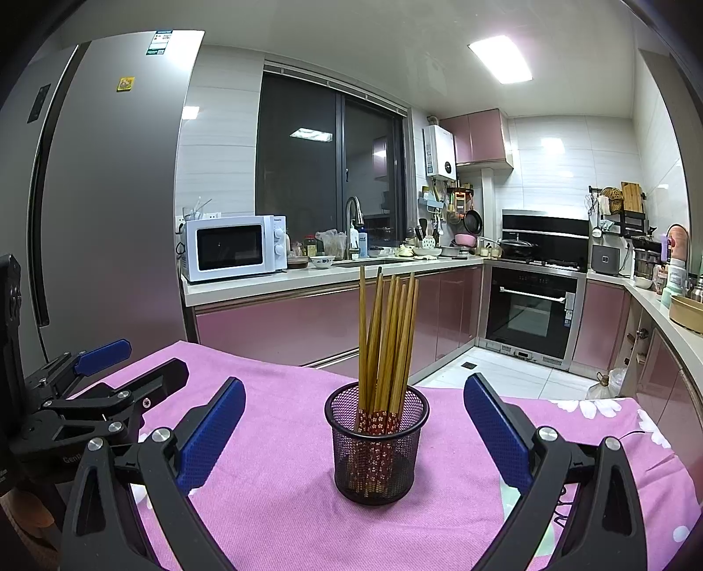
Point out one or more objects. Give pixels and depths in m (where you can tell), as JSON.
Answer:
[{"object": "built-in oven", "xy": [531, 308], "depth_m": 1.716}, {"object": "tall fridge", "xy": [109, 197]}, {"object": "sink faucet", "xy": [359, 219], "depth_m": 1.469}, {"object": "white counter", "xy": [333, 274], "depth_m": 1.051}, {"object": "microwave", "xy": [235, 247], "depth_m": 0.964}]

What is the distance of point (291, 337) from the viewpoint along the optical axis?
38.86 inches

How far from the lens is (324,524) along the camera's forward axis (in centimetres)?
16.9

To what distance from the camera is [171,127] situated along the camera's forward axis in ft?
1.653

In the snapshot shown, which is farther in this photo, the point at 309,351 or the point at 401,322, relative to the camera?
the point at 309,351

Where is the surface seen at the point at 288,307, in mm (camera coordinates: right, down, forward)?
(-229, 7, 957)

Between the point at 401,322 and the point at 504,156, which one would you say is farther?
the point at 504,156

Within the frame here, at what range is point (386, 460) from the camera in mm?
176

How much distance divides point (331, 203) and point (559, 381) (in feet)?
6.648

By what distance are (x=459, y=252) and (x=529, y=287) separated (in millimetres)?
670

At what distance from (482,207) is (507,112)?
102.4cm

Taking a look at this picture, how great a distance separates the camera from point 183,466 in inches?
2.21

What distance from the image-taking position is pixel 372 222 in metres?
2.048

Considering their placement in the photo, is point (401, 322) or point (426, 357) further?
point (426, 357)

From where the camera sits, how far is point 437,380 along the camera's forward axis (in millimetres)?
1658

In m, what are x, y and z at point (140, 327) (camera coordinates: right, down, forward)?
(-0.576, 0.060, 0.567)

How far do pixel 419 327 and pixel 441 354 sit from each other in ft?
1.302

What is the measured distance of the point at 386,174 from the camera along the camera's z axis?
206.8 centimetres
